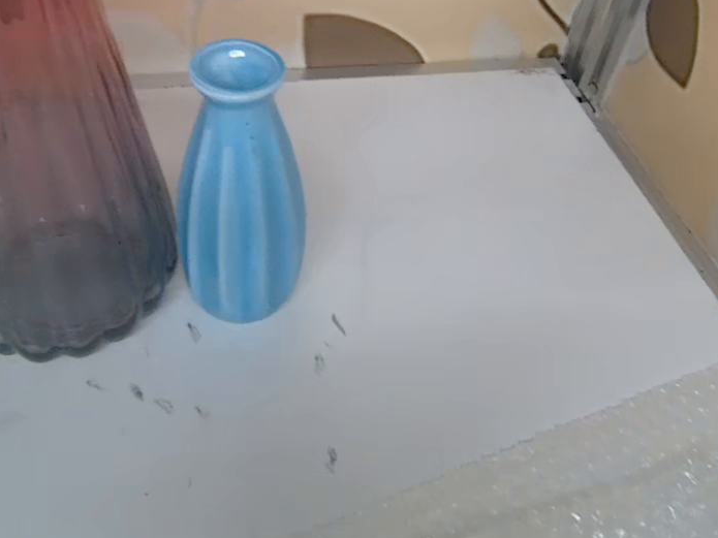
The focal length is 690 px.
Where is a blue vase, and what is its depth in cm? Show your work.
Position in the image: (244, 219)
Edge pixels: (242, 40), (242, 322)
Apparent size = 322 - 40 = 282 px
Physical size ~ 12.6 cm
Depth = focal length * physical size / apparent size = 690 * 12.6 / 282 = 30.8 cm
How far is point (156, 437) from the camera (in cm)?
30.7
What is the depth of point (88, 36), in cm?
26.0
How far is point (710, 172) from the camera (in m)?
0.494
